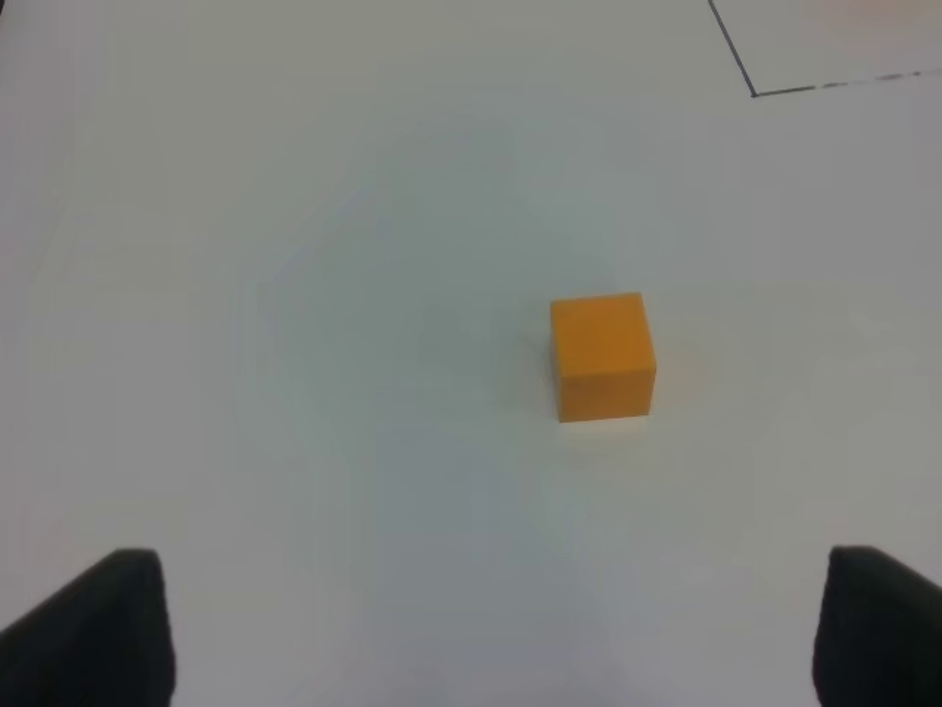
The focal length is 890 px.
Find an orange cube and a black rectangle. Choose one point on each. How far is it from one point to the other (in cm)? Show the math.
Orange cube: pixel (602, 355), depth ≈ 36.2 cm
Black rectangle: pixel (766, 89), depth ≈ 49.9 cm
Gap in the image plane ≈ 18.3 cm
Depth gap = 49.9 - 36.2 = 13.7 cm
Distance = √(gap in the image plane² + depth gap²) = √(18.3² + 13.7²) = 22.9 cm
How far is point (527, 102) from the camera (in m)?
0.509
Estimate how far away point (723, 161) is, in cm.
47.0
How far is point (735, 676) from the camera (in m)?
0.322
